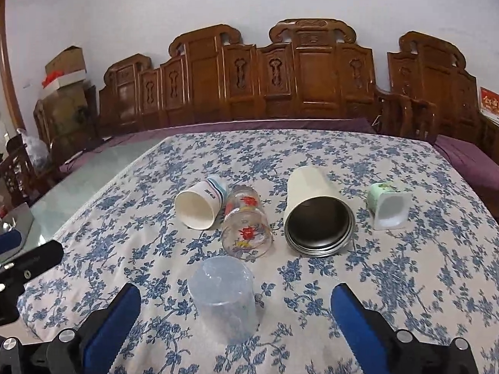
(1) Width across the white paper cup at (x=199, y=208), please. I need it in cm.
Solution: 8.8
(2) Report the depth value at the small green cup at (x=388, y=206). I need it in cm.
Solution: 29.7
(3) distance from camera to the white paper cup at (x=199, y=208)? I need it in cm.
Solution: 36.4
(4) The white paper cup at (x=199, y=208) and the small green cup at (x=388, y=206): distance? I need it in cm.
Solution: 29.2
